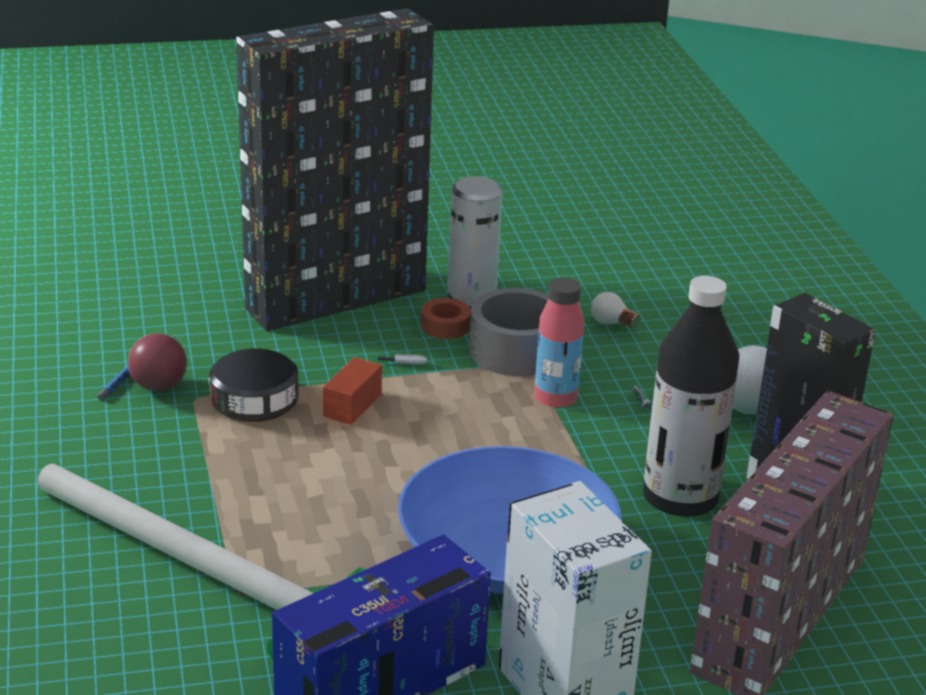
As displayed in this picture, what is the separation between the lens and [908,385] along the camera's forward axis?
169.4 centimetres

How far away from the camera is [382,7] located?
2.46 meters

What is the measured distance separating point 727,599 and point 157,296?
78.3cm

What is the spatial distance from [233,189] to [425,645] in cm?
90.1

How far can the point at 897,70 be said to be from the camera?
432.6 cm

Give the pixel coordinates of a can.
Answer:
(253,385)

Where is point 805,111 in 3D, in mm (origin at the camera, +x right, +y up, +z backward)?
(832, 572, -4067)

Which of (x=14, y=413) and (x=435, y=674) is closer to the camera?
(x=435, y=674)

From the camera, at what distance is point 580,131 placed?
2.20 metres

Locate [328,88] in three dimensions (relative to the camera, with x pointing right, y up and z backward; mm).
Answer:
(-131, 253, -1633)

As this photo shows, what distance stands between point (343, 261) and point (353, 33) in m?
0.24

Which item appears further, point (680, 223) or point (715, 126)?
point (715, 126)

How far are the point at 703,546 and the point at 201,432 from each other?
47.9cm

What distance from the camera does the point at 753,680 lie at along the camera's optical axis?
1.28 m

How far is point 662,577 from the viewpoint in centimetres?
141.5

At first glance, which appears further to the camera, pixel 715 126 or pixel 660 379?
pixel 715 126

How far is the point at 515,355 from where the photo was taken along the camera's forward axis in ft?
5.46

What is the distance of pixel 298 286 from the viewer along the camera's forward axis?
172.7cm
